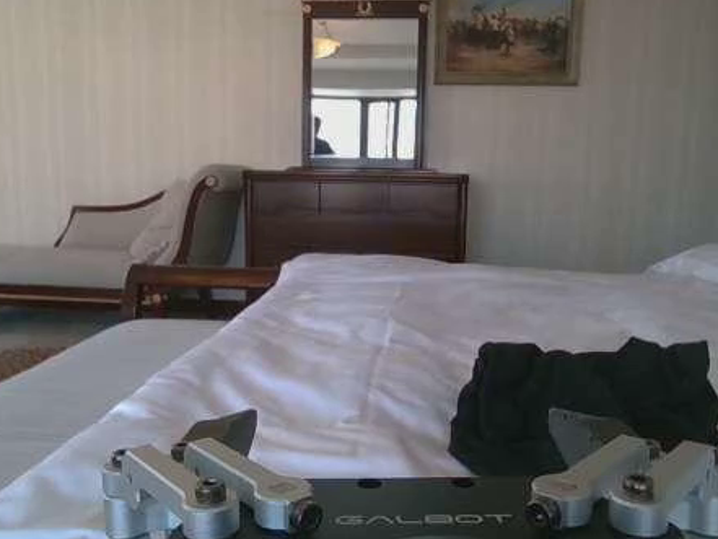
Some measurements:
Q: What's the range from the camera to the spot at 259,254?
A: That's 332 centimeters.
Q: Which is closer: the spot at 425,230, the spot at 7,404?
A: The spot at 7,404 is nearer.
Q: Give an estimate of the distance between the spot at 7,404 and the spot at 669,163.
A: approx 344 centimeters
Q: Now determine: the spot at 82,406 or the spot at 669,163, which is farther from the camera?
A: Probably the spot at 669,163.
Q: Depth estimate for the spot at 152,155, please.
A: Estimated at 379 centimeters.
Q: For this image, determine the depth of the spot at 443,168.
A: 365 centimeters, roughly.
